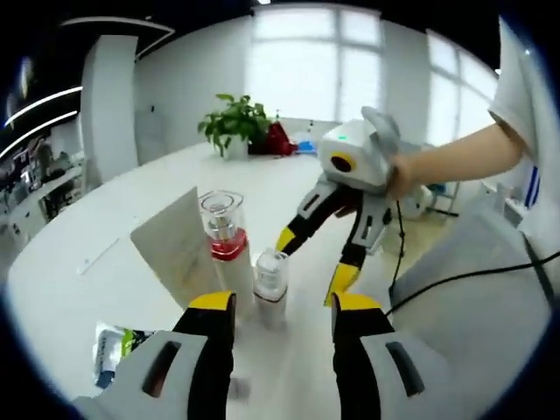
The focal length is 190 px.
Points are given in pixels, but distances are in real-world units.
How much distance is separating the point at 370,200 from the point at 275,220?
0.895 ft

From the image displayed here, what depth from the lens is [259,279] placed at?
152 mm

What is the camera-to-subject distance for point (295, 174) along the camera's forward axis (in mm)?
722

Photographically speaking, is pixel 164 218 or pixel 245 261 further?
pixel 245 261

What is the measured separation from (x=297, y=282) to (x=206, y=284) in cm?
17.9

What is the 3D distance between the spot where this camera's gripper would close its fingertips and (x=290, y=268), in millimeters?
188

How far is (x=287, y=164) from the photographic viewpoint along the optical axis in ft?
2.765

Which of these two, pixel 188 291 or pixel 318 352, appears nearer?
pixel 188 291

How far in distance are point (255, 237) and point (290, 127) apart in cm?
214.5

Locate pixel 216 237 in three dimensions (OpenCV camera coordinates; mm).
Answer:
(-57, 24, 148)

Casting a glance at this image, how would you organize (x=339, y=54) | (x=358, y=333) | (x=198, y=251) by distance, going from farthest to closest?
(x=339, y=54) → (x=198, y=251) → (x=358, y=333)

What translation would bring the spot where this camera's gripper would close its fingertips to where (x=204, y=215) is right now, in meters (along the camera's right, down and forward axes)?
(-0.059, -0.045, 0.010)

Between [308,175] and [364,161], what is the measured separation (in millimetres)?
576

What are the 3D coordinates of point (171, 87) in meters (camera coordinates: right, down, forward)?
(-1.823, -1.971, 2.104)

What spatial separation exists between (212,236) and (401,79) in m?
2.678

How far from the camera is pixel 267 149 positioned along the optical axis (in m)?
0.992

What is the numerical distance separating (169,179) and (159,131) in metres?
2.802

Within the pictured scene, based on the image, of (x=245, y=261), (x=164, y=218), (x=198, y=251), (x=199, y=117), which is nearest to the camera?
(x=164, y=218)

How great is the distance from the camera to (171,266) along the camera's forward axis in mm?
94

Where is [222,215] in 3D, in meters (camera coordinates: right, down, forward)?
(-0.049, 0.005, 0.142)

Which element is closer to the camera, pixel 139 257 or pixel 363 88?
pixel 139 257

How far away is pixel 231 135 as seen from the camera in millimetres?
793

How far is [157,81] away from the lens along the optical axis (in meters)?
2.066

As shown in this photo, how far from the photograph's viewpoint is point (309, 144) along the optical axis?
1037 mm

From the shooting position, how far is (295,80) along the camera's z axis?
1.903 metres

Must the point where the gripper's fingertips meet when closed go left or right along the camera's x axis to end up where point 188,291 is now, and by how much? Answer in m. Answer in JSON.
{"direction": "left", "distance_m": 0.064}

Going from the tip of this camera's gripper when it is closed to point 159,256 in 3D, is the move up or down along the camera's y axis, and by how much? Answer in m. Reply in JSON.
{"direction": "up", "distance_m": 0.023}
